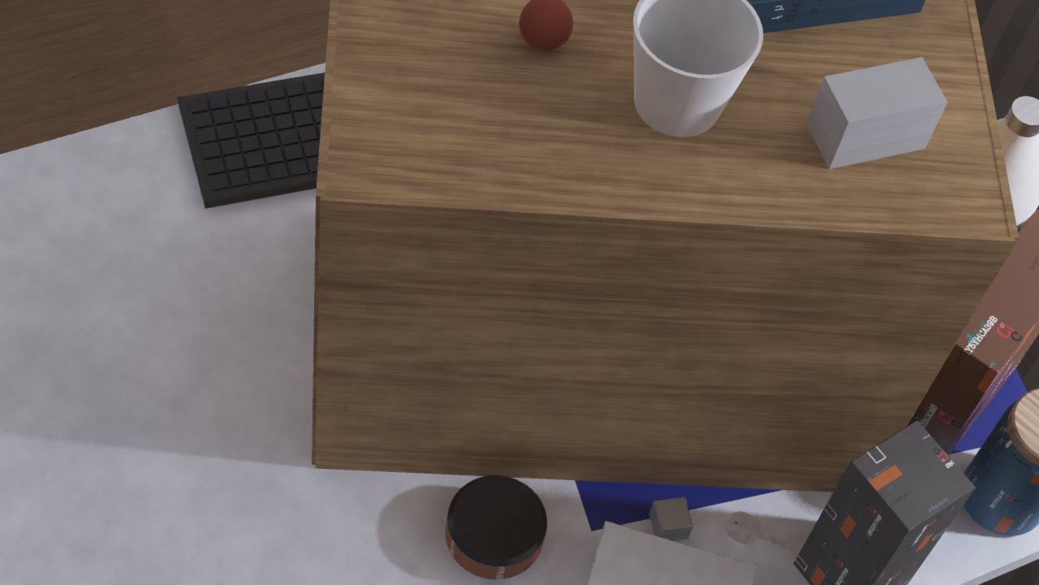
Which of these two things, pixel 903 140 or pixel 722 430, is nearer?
pixel 903 140

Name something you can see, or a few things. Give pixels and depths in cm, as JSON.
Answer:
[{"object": "key", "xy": [750, 530], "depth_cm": 156.5}, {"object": "ball", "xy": [545, 23], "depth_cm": 128.8}]

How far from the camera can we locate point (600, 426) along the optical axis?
4.905ft

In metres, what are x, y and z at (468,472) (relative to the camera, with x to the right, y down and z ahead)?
(-0.044, 0.157, 1.565)

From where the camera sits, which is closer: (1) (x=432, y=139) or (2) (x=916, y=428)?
(1) (x=432, y=139)

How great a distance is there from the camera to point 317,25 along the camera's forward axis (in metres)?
2.72

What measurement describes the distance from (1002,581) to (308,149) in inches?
43.76

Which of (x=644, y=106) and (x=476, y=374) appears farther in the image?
(x=476, y=374)

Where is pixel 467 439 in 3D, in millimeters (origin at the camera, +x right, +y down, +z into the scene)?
(-44, 125, 1515)

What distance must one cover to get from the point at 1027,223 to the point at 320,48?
141.8 centimetres

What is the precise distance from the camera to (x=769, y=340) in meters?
1.38

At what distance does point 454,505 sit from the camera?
1.51 meters

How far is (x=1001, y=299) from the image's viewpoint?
1.47m

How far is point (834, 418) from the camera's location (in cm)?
148.4

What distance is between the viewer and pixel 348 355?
139.8 centimetres

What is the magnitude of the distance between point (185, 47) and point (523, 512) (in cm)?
137.1

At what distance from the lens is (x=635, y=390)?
1.45 m

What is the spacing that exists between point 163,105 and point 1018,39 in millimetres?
1263
